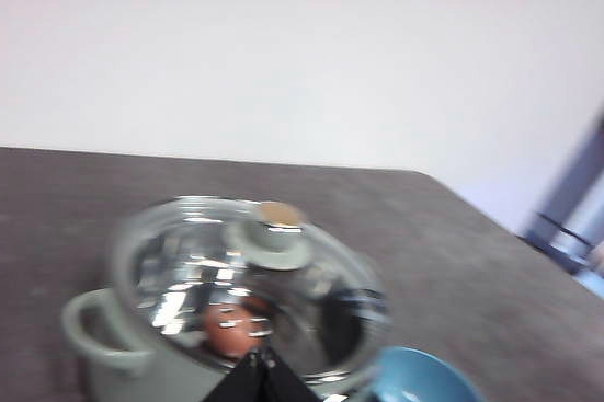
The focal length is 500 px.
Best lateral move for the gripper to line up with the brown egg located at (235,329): left.
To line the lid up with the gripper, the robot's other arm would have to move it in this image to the right.
